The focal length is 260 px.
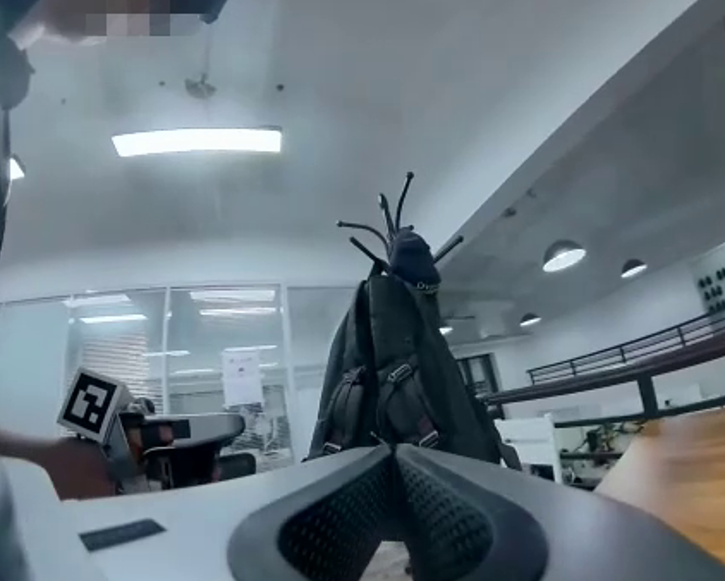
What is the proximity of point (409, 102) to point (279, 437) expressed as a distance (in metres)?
3.246

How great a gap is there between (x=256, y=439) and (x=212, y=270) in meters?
1.653

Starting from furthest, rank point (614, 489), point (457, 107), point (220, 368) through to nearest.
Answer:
point (220, 368), point (457, 107), point (614, 489)

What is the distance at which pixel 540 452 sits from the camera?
0.984 m

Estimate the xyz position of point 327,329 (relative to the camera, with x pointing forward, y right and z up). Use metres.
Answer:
(2.637, -0.364, -0.389)

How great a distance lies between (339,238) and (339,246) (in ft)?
0.404

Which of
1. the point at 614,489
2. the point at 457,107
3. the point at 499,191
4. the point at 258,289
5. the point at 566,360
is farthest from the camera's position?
the point at 566,360

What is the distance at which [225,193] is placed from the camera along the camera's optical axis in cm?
258.1

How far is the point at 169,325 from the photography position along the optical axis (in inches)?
83.39

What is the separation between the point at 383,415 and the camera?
0.370 metres

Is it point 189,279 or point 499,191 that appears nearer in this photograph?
point 499,191

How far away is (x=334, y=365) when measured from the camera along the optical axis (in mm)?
500

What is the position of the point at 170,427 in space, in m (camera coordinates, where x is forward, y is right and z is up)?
(0.206, -0.191, -0.124)

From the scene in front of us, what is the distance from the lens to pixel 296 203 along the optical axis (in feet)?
9.500

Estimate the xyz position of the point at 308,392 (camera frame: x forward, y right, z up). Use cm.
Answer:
(225.3, -51.2, -91.9)

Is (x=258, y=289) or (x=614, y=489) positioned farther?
(x=258, y=289)

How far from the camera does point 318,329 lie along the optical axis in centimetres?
259.7

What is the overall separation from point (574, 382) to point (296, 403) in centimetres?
208.4

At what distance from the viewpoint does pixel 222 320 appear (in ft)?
7.676

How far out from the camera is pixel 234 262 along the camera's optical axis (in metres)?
2.607

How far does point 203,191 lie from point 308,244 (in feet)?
4.044

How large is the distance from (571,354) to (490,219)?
19.644 ft

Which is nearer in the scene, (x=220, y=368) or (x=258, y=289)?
(x=220, y=368)
